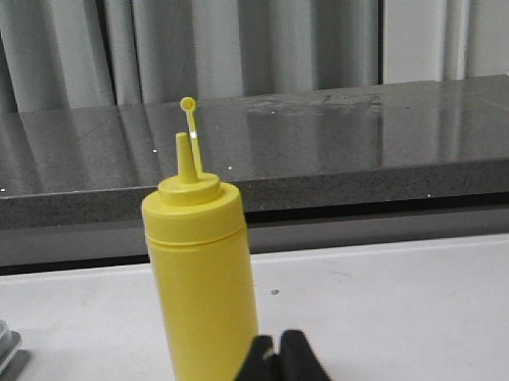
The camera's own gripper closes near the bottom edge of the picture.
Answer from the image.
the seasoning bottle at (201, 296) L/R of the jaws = left
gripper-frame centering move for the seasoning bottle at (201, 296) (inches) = 2.0 to the left / 2.8 down
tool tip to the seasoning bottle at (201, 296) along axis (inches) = 6.8
